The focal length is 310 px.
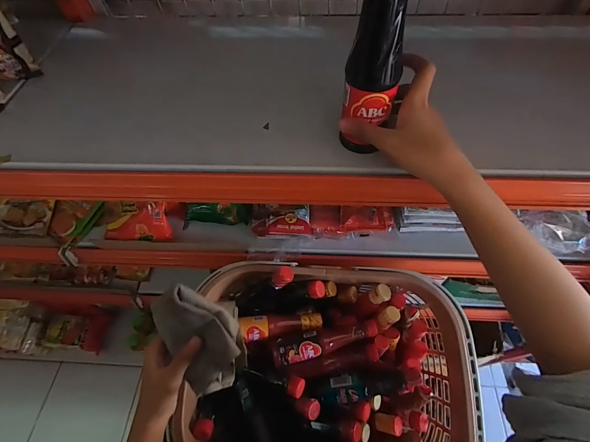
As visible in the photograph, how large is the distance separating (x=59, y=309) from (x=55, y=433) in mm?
397

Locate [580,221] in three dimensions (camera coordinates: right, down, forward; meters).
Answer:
(0.445, 0.001, 0.473)

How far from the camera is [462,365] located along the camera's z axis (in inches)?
16.47

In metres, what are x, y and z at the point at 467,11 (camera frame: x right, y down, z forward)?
(0.300, -0.361, 0.526)

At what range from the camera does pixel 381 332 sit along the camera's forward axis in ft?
1.71

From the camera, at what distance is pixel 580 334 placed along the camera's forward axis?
0.24m

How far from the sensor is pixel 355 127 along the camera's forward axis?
30.6cm

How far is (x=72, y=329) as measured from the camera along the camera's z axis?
1016mm

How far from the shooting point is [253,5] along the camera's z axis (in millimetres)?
544

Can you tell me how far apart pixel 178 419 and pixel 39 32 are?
2.366ft

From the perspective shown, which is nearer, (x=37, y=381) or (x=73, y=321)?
(x=73, y=321)

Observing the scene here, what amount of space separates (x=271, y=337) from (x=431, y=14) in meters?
0.61

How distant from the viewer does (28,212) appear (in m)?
0.55

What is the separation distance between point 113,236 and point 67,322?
2.412 feet

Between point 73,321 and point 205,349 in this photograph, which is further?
point 73,321

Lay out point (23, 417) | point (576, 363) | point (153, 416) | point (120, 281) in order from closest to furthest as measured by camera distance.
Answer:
point (576, 363)
point (153, 416)
point (120, 281)
point (23, 417)

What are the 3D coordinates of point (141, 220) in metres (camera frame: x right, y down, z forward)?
(-0.244, 0.000, 0.502)

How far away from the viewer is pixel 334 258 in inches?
20.24

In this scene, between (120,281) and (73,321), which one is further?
(73,321)

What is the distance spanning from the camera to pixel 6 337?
0.94 metres

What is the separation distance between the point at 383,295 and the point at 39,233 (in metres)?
0.59

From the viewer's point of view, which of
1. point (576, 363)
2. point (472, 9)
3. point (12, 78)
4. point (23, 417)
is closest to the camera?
point (576, 363)

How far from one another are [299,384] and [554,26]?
0.69 m
